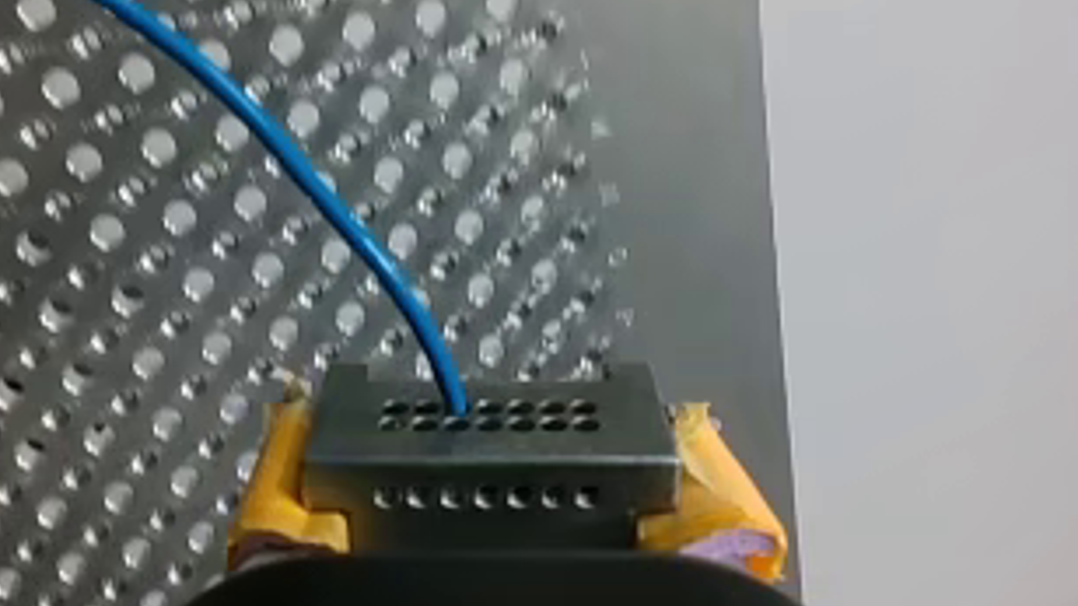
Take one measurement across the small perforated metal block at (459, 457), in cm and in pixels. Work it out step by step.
Real size ~ 4.0 cm
Edge pixels: (306, 457), (673, 457)
Apparent size = 673 - 306 = 367 px
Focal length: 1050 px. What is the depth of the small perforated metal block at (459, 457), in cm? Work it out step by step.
Distance from the camera = focal length * real size / apparent size = 1050 * 4.0 / 367 = 11.4 cm
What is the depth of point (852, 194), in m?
0.331
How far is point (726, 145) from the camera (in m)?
0.312
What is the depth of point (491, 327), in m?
0.321
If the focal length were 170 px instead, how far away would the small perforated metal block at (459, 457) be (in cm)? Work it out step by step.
Distance from the camera = focal length * real size / apparent size = 170 * 4.0 / 367 = 1.9 cm
